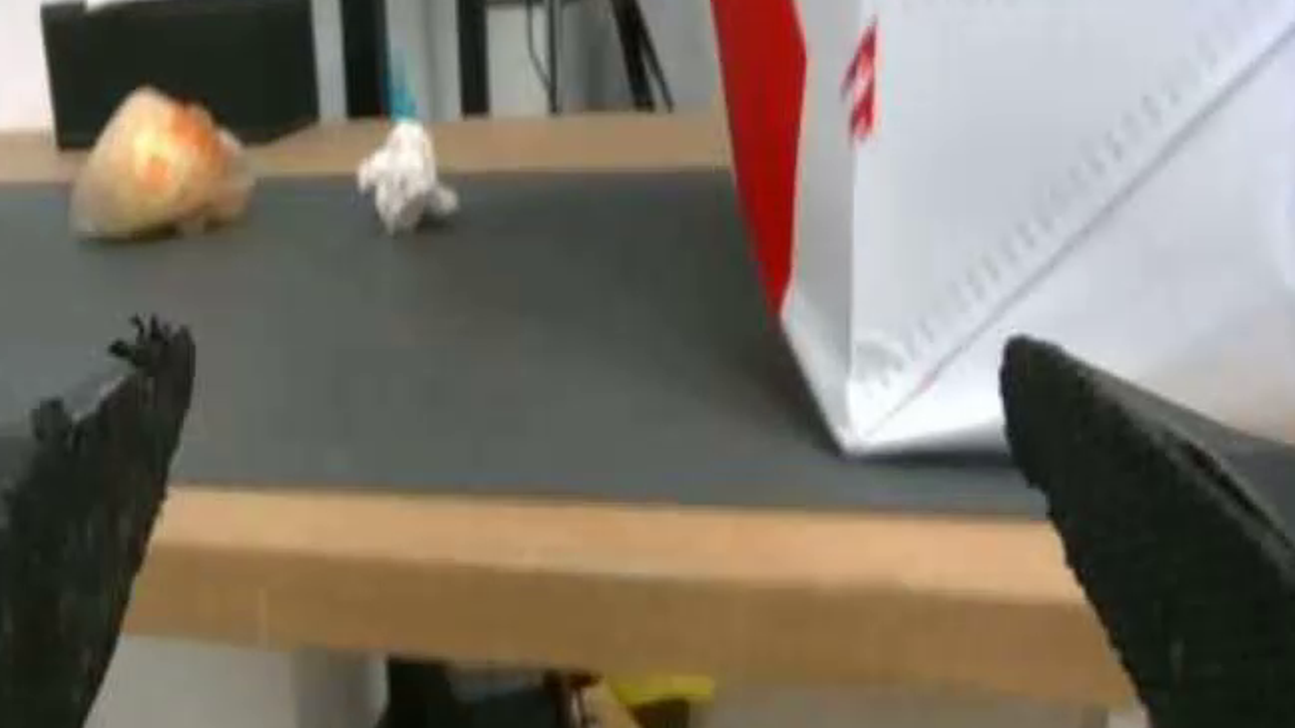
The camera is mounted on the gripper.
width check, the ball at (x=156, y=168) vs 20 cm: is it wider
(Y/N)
N
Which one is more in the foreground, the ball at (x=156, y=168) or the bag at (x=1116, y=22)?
the bag
